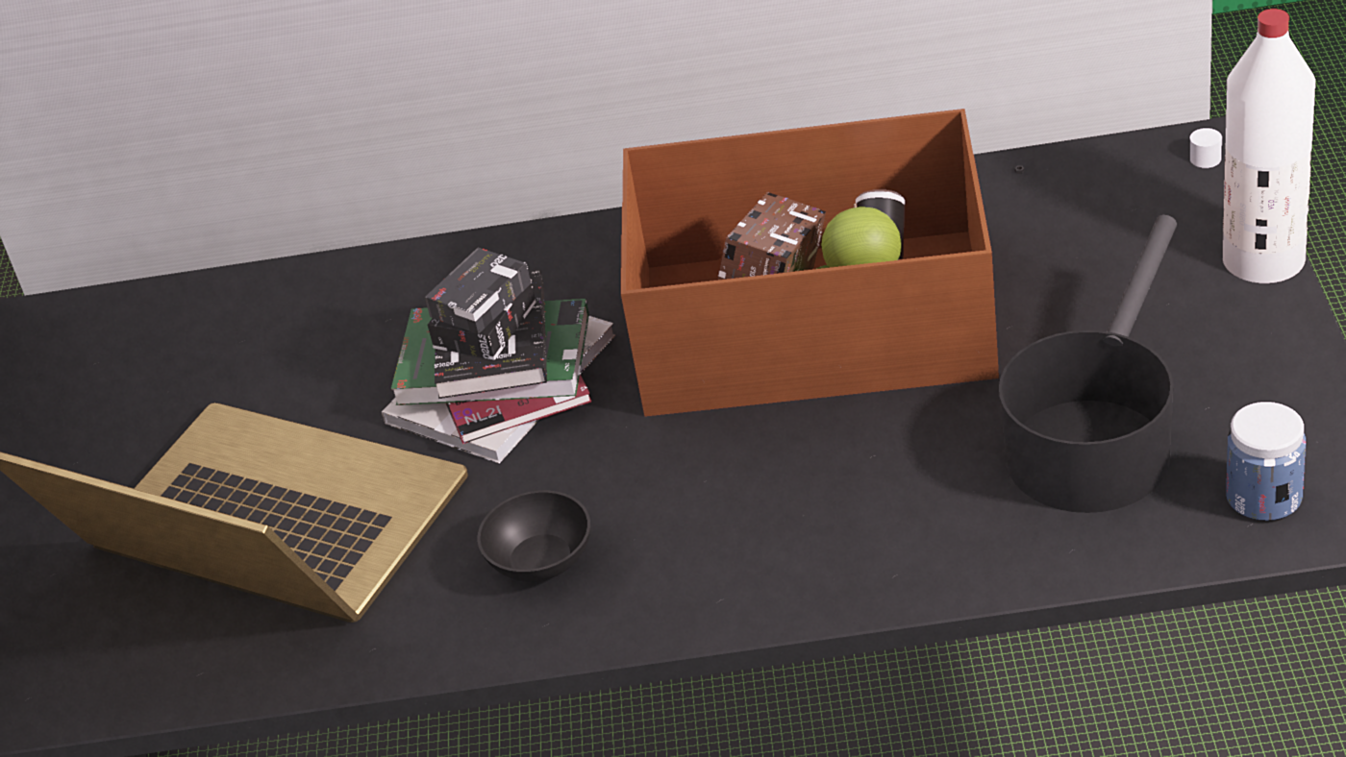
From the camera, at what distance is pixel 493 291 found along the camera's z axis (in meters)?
2.43

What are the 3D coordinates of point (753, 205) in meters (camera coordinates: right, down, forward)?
(0.091, -0.197, 2.595)

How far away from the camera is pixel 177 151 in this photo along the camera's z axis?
9.506 ft

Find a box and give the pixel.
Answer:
[478,290]

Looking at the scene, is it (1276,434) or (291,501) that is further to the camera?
(291,501)

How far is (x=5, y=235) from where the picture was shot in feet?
9.73

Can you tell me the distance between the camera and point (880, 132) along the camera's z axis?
253.1cm

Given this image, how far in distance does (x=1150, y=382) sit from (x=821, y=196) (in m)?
0.47

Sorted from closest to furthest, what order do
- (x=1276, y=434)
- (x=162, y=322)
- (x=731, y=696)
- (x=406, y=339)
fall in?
(x=1276, y=434), (x=406, y=339), (x=162, y=322), (x=731, y=696)

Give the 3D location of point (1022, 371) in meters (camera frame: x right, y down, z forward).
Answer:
(0.355, -0.007, 2.327)

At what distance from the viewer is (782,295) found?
235.4cm

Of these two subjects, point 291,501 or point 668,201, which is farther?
point 668,201

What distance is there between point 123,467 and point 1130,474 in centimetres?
108.7

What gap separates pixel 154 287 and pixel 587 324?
22.31 inches

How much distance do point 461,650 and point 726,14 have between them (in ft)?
3.15

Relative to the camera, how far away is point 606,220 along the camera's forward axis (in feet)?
8.98

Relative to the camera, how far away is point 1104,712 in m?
3.03

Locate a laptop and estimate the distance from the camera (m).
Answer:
(273, 483), 2.443 m

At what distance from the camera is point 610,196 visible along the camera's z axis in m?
2.99
